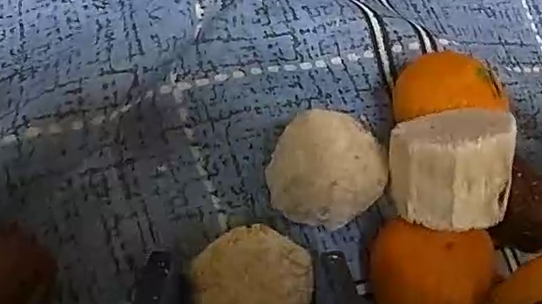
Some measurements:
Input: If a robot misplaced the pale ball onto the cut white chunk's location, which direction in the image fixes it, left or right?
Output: left
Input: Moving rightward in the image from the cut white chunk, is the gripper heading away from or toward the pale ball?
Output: away from
